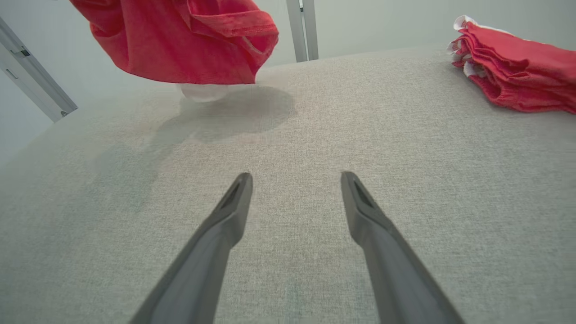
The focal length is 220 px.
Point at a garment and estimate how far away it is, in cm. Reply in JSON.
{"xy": [199, 42], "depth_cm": 24.9}
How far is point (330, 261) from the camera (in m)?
0.170
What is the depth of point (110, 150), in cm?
31.9
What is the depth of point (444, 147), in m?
0.214
